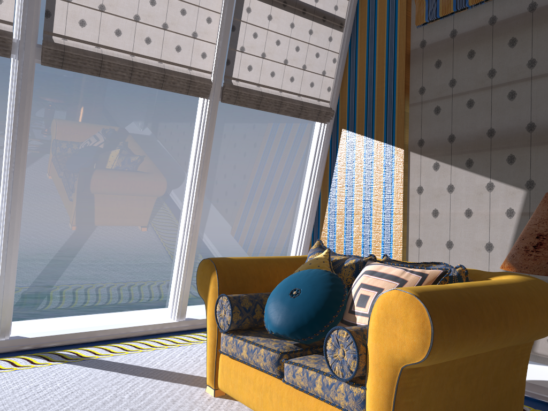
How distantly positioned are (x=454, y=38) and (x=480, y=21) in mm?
246

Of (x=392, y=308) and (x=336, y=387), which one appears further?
(x=336, y=387)

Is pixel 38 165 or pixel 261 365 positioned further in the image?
pixel 38 165

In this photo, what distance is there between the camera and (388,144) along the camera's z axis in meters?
4.53

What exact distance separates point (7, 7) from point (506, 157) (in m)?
3.74

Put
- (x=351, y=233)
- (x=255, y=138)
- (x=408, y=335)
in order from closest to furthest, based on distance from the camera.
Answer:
(x=408, y=335)
(x=351, y=233)
(x=255, y=138)

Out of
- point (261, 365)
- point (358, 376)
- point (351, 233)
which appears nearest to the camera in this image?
point (358, 376)

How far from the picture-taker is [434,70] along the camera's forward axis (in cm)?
420

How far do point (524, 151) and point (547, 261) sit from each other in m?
2.69

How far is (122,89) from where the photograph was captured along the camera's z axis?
85.2 ft

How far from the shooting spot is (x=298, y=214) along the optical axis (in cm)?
1398

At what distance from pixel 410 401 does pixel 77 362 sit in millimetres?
2617

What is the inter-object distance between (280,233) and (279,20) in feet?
84.6

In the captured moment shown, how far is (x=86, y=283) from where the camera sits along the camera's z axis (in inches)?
976

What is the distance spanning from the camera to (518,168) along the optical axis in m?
3.57

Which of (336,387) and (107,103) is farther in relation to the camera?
(107,103)

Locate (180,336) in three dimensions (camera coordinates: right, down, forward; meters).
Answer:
(-0.94, 1.15, 4.32)

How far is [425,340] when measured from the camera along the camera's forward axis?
5.32 ft

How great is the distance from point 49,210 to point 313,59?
72.6 ft

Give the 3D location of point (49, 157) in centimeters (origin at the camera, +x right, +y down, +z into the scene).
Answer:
(-1160, -264, 2347)

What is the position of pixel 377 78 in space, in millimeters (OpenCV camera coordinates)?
(920, -1298, 4682)

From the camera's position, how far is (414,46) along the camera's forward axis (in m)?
4.38

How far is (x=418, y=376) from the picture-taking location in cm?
175
